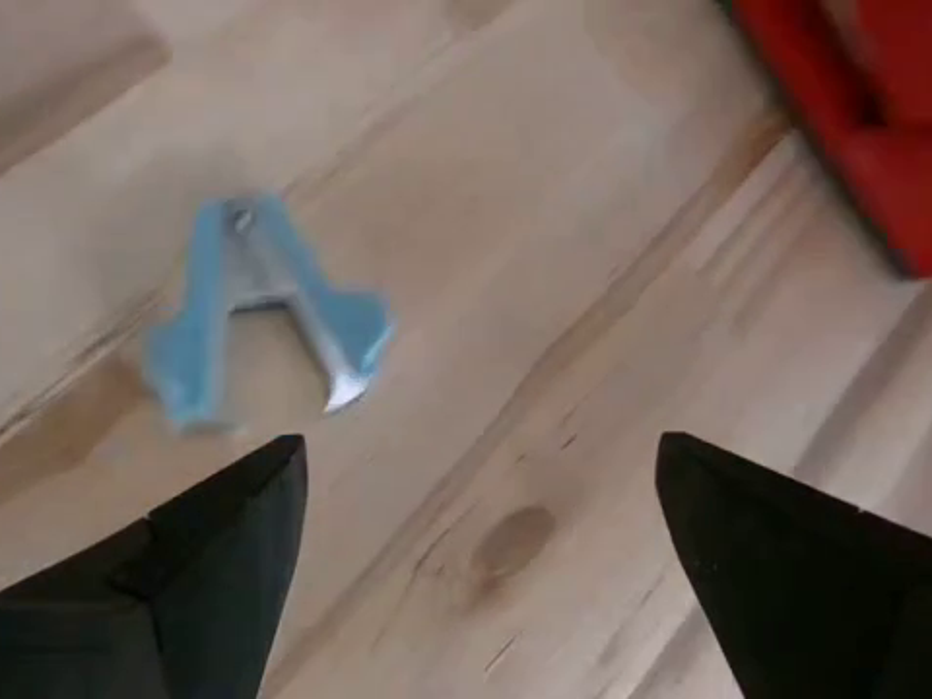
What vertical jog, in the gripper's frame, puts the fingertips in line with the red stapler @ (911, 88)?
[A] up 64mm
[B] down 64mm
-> [A] up 64mm
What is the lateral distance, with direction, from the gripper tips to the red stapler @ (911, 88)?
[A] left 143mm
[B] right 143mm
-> [B] right 143mm
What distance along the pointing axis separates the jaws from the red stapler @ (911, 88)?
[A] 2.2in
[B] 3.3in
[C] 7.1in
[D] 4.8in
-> [D] 4.8in
